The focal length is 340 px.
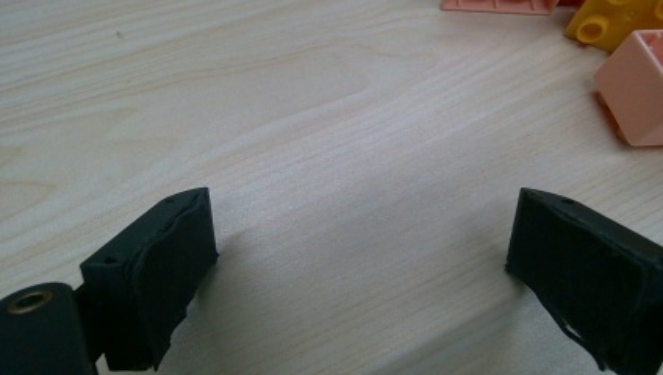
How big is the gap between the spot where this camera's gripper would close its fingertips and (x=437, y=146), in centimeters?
3.5

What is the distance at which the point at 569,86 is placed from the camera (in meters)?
0.13

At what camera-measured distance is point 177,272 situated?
0.235ft

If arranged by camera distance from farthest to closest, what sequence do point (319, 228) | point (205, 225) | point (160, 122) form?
point (160, 122) → point (319, 228) → point (205, 225)

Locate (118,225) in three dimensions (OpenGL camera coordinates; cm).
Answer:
(-6.7, -1.2, -10.6)

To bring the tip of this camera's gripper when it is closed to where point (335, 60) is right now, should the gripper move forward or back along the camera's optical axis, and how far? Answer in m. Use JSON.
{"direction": "forward", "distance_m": 0.024}

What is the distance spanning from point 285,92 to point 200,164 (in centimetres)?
4.2

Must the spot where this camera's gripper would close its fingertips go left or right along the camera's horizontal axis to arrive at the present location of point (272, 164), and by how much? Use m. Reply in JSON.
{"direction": "left", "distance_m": 0.029}

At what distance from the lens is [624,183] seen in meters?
0.11

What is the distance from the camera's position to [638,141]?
110 millimetres

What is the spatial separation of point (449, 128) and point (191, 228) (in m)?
0.09

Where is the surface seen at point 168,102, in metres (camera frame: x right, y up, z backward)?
(-0.062, 0.033, -0.129)

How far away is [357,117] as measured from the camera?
12.4 centimetres

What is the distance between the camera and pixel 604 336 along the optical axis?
6.2cm

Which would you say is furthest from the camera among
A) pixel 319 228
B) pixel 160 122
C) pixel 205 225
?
pixel 160 122

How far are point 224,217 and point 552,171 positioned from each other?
10.9cm

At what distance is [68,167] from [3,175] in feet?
0.07

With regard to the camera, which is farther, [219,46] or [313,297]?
[219,46]

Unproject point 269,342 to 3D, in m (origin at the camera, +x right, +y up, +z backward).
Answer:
(-0.016, -0.041, -0.090)

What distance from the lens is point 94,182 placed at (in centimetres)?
11.3

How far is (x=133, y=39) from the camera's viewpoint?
145 millimetres

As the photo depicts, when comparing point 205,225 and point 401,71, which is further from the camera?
point 401,71

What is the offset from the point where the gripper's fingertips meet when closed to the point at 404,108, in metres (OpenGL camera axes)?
(0.017, 0.037, -0.012)

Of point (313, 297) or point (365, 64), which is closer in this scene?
point (313, 297)

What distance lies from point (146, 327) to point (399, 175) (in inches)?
3.22

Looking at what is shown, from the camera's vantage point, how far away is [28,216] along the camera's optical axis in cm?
10.8

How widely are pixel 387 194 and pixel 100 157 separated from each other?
3.94 inches
